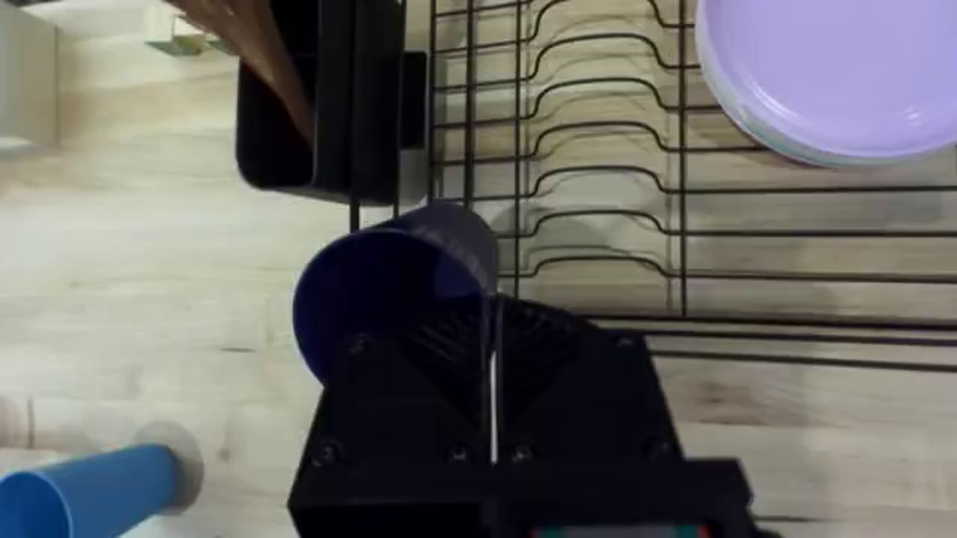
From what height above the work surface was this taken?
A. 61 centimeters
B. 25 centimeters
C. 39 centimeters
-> C
